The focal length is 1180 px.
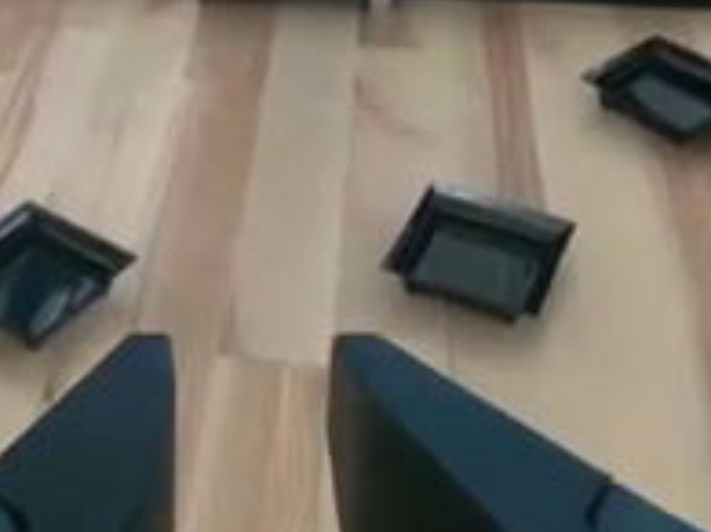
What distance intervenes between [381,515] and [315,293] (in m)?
0.40

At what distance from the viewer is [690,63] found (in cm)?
61.6

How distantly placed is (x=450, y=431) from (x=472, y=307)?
40.2 cm

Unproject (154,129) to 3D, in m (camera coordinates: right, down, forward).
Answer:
(-0.099, -0.067, 0.566)

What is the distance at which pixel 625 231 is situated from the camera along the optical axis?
534mm

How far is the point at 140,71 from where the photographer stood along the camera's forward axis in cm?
60.5

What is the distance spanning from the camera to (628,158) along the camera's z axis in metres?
0.57

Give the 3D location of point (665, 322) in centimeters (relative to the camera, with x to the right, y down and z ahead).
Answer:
(11.8, 2.1, 49.2)

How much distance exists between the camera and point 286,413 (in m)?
0.44

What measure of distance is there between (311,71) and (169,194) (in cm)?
12.7

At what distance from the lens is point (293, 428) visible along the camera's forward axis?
0.43 m

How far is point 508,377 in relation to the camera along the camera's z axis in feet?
1.51

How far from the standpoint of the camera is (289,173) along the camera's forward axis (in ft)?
1.80

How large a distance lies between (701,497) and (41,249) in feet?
0.86

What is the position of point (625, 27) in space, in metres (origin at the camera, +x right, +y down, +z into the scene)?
(0.142, -0.130, 0.665)

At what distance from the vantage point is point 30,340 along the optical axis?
443mm
